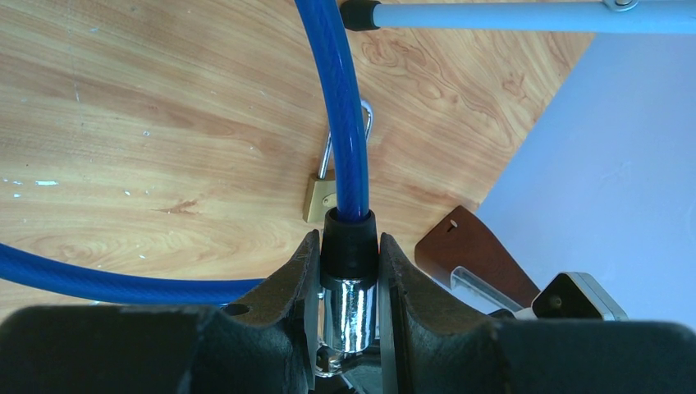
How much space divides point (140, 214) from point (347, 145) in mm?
173

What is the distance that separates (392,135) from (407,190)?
0.099m

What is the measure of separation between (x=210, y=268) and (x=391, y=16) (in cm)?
23.3

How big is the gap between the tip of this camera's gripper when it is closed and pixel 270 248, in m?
0.194

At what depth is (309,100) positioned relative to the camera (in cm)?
26.3

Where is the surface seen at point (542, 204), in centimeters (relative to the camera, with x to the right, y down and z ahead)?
(32.9, 0.8, 61.9)

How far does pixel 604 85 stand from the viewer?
0.578 m

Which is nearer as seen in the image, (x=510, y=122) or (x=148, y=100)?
(x=148, y=100)

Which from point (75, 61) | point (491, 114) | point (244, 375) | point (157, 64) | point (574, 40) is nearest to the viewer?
point (244, 375)

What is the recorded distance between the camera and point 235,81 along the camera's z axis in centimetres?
21.8

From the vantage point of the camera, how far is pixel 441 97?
14.45 inches

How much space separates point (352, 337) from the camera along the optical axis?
0.145 m

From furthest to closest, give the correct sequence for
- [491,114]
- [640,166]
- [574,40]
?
1. [640,166]
2. [574,40]
3. [491,114]

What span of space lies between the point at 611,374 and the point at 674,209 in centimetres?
65.6

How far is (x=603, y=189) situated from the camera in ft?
1.861

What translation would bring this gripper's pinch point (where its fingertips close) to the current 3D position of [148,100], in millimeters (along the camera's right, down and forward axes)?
(-111, -72, 43)

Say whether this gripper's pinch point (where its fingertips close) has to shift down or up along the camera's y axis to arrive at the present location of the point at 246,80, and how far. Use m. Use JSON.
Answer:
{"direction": "up", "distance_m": 0.093}

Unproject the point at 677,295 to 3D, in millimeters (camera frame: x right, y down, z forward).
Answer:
(463, 136, 503)

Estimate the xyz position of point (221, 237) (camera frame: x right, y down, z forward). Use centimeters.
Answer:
(-10.6, 3.0, 28.1)

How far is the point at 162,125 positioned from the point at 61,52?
0.055 m

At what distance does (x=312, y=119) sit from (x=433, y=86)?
5.62 inches

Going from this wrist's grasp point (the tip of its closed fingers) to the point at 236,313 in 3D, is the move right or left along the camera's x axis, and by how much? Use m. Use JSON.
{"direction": "left", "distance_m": 0.022}

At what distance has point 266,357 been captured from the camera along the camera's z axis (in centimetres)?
4.9

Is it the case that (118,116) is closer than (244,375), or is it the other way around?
(244,375)

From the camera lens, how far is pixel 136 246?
237 millimetres

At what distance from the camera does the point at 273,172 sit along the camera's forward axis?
27.9cm

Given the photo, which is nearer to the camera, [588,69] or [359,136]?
[359,136]
